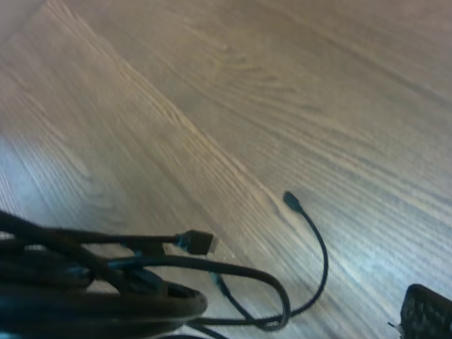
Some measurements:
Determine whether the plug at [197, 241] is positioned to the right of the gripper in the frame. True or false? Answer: false
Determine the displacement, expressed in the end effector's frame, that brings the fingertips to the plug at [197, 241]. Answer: left: 5.9 cm, down: 16.3 cm, forward: 25.8 cm
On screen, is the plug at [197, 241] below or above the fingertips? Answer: above
